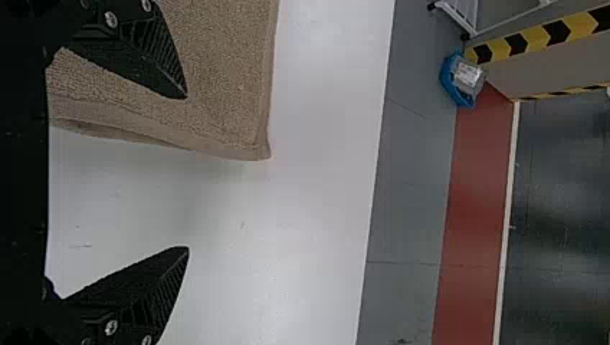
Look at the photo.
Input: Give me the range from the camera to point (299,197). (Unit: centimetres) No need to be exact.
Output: 31 centimetres
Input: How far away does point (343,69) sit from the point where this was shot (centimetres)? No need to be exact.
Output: 34 centimetres
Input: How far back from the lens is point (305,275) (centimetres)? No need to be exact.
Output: 31 centimetres
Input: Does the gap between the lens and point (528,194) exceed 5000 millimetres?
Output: no
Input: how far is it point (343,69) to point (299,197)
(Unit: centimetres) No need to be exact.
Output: 15 centimetres
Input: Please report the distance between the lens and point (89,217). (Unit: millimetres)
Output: 207 millimetres
